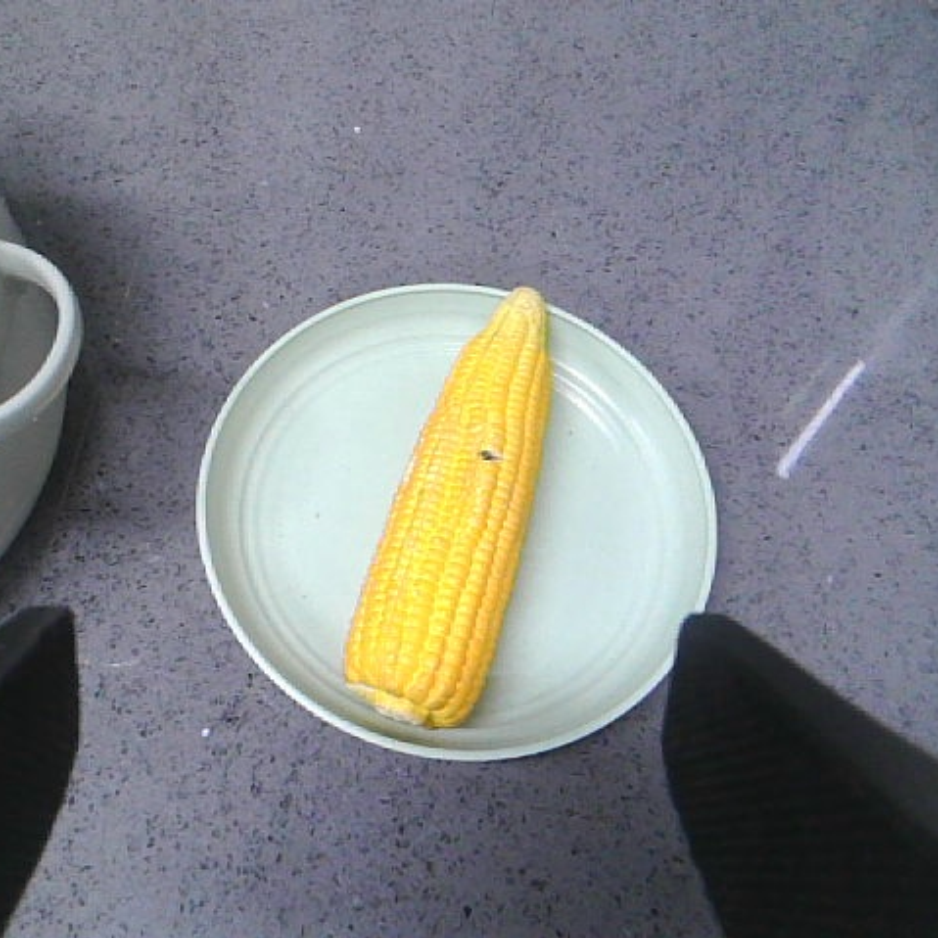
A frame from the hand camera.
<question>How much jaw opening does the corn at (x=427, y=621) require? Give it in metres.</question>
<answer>About 0.046 m.</answer>
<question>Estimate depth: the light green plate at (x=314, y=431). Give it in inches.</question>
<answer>It's about 15.7 in away.</answer>
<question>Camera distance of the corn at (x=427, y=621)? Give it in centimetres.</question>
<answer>About 32.3 cm from the camera.</answer>
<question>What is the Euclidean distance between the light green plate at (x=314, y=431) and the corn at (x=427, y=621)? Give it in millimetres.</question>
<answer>The distance is about 107 mm.</answer>
